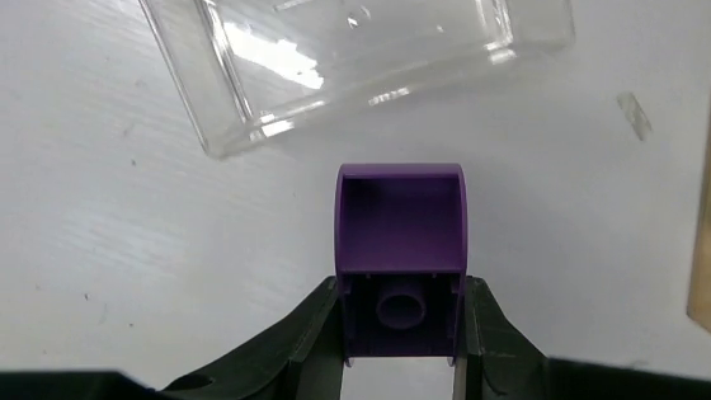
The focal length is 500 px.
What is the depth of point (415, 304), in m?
0.120
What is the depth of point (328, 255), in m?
0.288
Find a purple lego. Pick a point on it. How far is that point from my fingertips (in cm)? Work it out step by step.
Where the fingertips would meet: pixel (386, 292), depth: about 14.9 cm
Purple lego: pixel (401, 220), depth: about 13.7 cm
Forward = object depth - fingertip depth = 13.7 - 14.9 = -1.2 cm
Right of the fingertips: about 0.5 cm
Down from the fingertips: about -2.1 cm
Distance = sqrt(forward^2 + right^2 + down^2) = sqrt((-1.2)^2 + 0.5^2 + (-2.1)^2) = 2.5 cm
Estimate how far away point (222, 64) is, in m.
0.250
